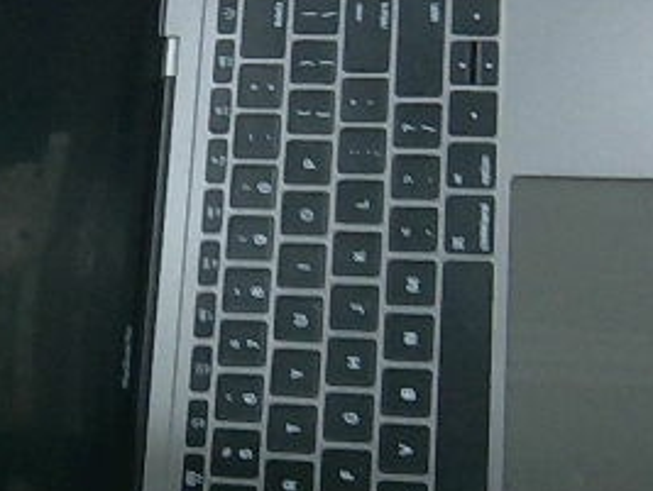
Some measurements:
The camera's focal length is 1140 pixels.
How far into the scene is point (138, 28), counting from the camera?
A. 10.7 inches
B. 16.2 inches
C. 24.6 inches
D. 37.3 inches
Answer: B
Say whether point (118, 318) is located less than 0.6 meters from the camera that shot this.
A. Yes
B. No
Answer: A
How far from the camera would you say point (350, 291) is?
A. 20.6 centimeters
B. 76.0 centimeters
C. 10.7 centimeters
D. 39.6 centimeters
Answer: D
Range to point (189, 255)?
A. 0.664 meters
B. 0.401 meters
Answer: B
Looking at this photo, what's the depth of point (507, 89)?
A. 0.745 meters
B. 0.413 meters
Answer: B
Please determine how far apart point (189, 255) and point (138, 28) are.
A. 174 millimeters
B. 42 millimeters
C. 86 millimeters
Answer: C
